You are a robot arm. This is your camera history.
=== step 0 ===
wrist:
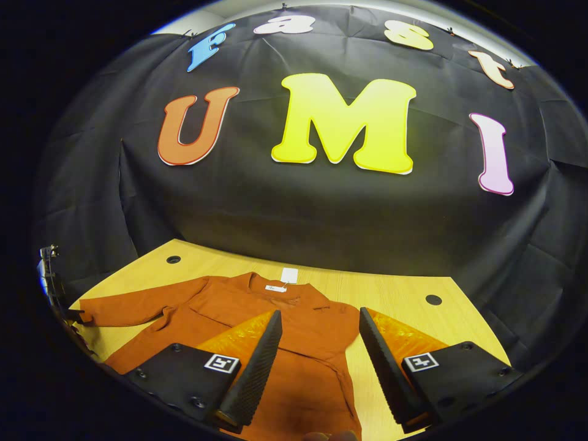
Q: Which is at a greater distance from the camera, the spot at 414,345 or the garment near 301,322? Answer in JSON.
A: {"estimate": "garment near 301,322"}
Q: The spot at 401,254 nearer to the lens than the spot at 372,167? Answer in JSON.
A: {"estimate": false}
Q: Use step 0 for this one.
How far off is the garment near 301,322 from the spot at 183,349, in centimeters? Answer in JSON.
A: {"estimate_cm": 36.3}
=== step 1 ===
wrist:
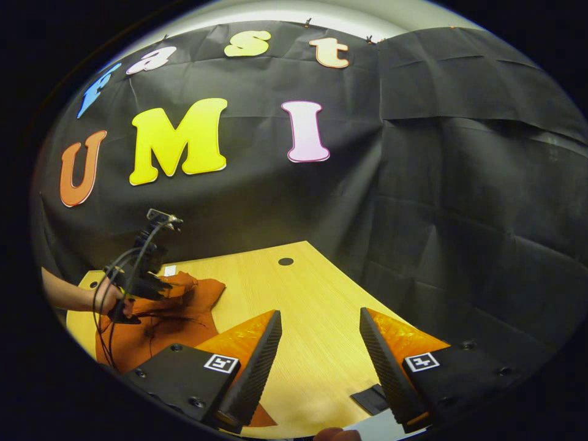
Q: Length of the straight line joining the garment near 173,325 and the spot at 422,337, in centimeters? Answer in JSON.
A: {"estimate_cm": 52.4}
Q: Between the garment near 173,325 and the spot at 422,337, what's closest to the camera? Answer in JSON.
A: {"estimate": "spot at 422,337"}
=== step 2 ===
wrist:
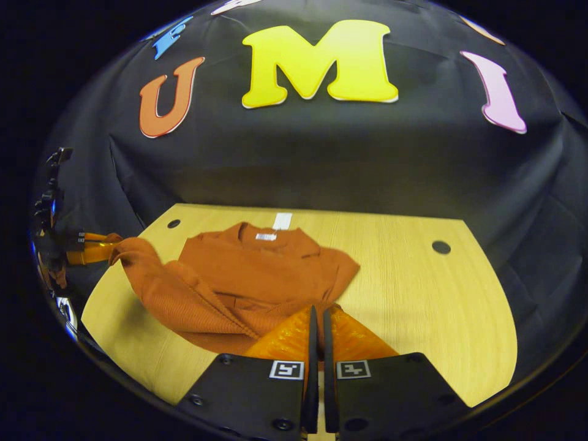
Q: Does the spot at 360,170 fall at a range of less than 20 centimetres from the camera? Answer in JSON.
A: {"estimate": false}
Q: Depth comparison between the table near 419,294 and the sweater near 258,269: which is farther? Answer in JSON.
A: {"estimate": "sweater"}
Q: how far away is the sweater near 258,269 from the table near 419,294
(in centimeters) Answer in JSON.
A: {"estimate_cm": 33.7}
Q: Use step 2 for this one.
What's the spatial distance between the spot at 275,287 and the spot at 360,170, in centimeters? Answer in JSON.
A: {"estimate_cm": 36.8}
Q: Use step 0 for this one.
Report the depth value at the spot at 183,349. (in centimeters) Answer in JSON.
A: {"estimate_cm": 6.8}
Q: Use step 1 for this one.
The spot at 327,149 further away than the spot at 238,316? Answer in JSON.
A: {"estimate": true}
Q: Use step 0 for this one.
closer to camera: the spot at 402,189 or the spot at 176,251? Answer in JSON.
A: {"estimate": "spot at 402,189"}
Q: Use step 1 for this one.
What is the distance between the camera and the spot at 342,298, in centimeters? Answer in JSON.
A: {"estimate_cm": 46.3}
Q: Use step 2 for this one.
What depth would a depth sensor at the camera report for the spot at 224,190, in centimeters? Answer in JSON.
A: {"estimate_cm": 62.8}
